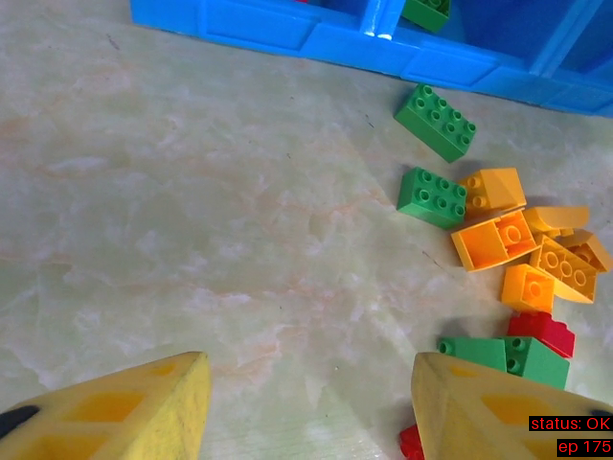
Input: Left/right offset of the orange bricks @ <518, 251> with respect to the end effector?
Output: 5.9 in right, more or less.
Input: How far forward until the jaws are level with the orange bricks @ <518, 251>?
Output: Something like 6.5 in.
